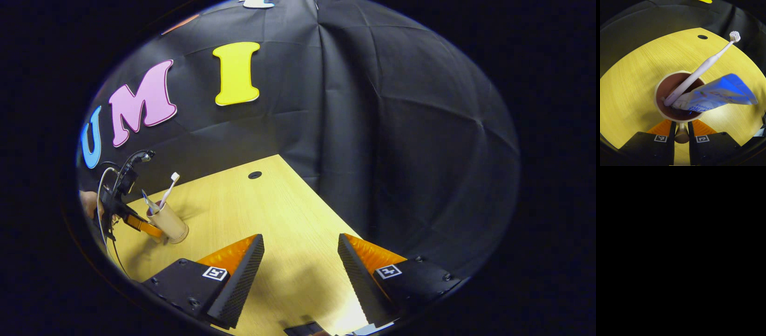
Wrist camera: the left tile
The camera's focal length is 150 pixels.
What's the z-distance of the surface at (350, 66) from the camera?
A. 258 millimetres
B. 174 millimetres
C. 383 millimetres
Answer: C. 383 millimetres
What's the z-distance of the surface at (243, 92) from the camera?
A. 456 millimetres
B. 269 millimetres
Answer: A. 456 millimetres
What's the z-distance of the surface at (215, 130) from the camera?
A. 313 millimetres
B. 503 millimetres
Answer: B. 503 millimetres
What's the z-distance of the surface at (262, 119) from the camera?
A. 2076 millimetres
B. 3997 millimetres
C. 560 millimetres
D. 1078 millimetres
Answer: C. 560 millimetres
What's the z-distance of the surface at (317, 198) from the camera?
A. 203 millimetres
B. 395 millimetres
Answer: B. 395 millimetres
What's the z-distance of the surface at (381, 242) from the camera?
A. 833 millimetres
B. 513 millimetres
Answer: B. 513 millimetres
